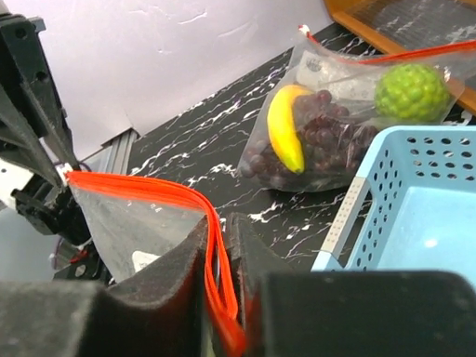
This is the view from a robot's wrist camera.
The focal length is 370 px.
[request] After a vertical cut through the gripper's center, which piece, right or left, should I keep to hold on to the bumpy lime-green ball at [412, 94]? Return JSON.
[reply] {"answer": "right"}
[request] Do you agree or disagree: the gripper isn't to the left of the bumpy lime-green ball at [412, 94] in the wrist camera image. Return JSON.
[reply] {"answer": "disagree"}
